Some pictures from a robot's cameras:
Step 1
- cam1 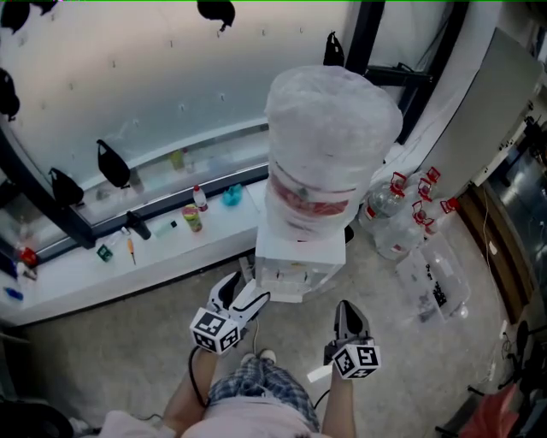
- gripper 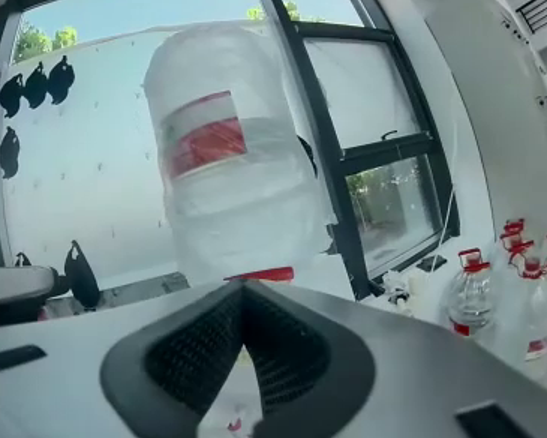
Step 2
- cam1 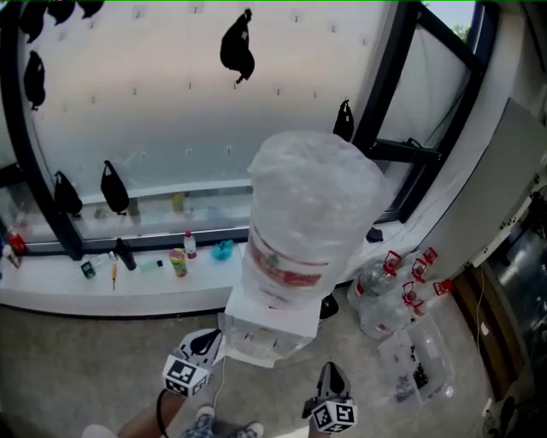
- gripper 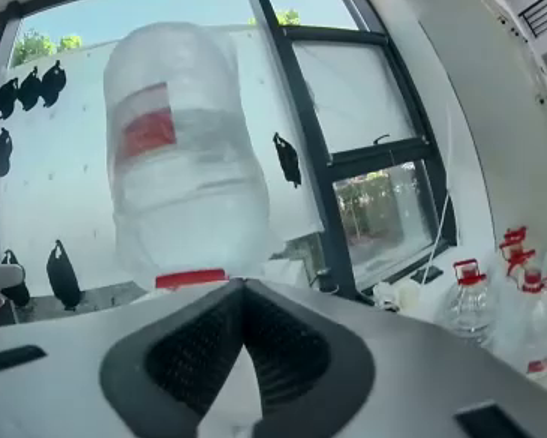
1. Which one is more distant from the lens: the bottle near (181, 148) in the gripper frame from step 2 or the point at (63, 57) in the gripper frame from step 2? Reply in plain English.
Measured from the camera, the farther of the bottle near (181, 148) in the gripper frame from step 2 and the point at (63, 57) in the gripper frame from step 2 is the point at (63, 57) in the gripper frame from step 2.
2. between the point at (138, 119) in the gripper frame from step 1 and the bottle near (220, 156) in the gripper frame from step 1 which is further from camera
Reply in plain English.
Of the point at (138, 119) in the gripper frame from step 1 and the bottle near (220, 156) in the gripper frame from step 1, the one with the larger depth is the point at (138, 119) in the gripper frame from step 1.
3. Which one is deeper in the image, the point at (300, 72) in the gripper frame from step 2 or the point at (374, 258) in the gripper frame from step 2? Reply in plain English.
Checking the point at (374, 258) in the gripper frame from step 2 against the point at (300, 72) in the gripper frame from step 2, the farther from the camera turns out to be the point at (374, 258) in the gripper frame from step 2.
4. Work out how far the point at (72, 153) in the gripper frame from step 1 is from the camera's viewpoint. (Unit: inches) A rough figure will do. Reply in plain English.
The camera sees the point at (72, 153) in the gripper frame from step 1 at a depth of 30 inches.
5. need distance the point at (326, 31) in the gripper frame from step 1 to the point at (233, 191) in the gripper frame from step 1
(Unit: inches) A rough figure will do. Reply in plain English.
Going straight from the point at (326, 31) in the gripper frame from step 1 to the point at (233, 191) in the gripper frame from step 1 covers 56 inches.
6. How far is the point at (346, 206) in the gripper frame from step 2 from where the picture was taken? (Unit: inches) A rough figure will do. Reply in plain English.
From where the picture was taken, the point at (346, 206) in the gripper frame from step 2 is about 47 inches away.
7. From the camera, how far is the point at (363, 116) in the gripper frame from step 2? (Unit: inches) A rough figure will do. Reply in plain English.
Measured from the camera, the point at (363, 116) in the gripper frame from step 2 is 46 inches away.
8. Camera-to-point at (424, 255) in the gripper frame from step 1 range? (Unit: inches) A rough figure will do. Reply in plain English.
The distance between the lens and the point at (424, 255) in the gripper frame from step 1 is 52 inches.
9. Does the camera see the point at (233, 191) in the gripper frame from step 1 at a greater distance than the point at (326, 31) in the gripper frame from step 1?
no
